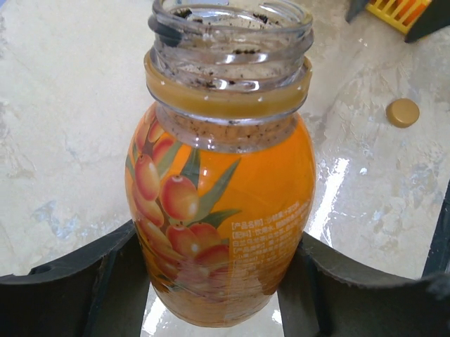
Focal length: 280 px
Query: I'm about to grab the gold cap. How wide is it? Report lengths in centimeters. Round it. Say it as you would aloud.
Result: Four centimetres.
Query: Which one is less deep in the scene, the orange bottle near 221,168 or the gold cap?
Result: The orange bottle.
